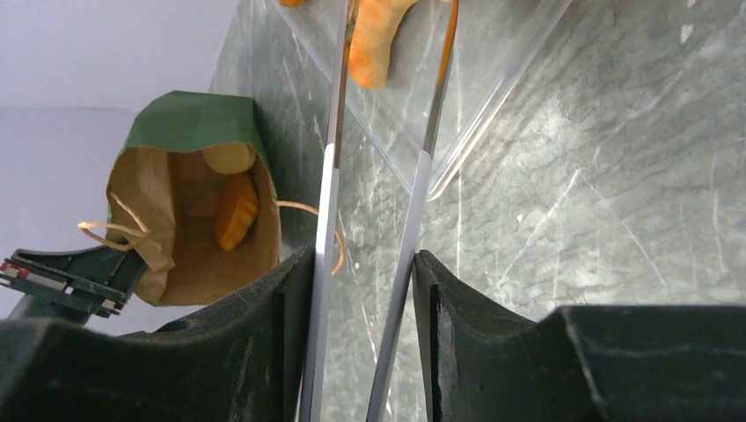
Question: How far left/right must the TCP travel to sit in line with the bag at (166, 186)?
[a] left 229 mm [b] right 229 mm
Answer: a

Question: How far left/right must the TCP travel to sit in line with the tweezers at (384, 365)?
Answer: right 8 mm

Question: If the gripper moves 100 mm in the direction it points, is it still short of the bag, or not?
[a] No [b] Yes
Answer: b

